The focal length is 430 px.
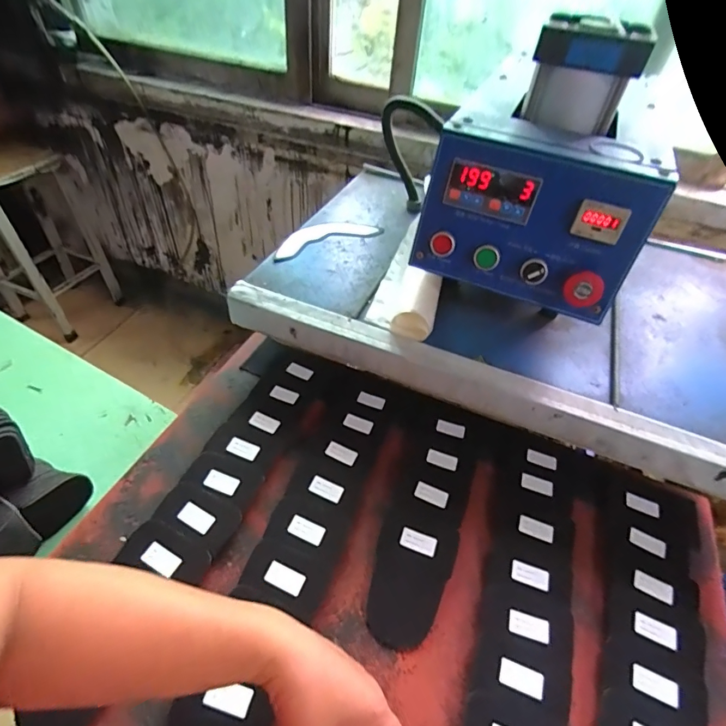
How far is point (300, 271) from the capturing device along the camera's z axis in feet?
2.151

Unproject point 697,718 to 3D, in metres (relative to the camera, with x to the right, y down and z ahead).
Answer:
(0.314, 0.334, 0.404)

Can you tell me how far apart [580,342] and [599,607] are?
31.8 cm

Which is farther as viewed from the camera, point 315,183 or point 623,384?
point 315,183

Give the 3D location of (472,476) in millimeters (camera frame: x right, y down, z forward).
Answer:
(143, 148, 561)

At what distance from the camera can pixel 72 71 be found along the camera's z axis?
1.370m

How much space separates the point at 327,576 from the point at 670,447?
0.405 m

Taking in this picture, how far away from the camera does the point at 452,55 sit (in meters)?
1.054

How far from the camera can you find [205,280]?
186.7 centimetres

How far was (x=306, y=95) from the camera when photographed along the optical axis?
4.296ft

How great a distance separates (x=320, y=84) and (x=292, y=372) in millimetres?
1027

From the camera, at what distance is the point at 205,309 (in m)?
1.930

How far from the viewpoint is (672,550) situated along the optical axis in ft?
1.686

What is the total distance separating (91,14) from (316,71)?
2.609 feet

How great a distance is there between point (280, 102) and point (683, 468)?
133.7 cm

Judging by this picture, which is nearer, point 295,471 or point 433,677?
point 433,677

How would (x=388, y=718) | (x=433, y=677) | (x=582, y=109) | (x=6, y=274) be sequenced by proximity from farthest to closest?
1. (x=6, y=274)
2. (x=582, y=109)
3. (x=433, y=677)
4. (x=388, y=718)

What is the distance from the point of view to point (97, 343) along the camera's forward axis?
1.813 m

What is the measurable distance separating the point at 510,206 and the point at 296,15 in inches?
41.16

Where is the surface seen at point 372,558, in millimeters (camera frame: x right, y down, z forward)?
(11, 224, 492)

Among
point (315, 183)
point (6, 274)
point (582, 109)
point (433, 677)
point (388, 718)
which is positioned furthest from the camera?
point (6, 274)

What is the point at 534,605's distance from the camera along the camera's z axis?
46.3 cm

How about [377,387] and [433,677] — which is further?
[377,387]
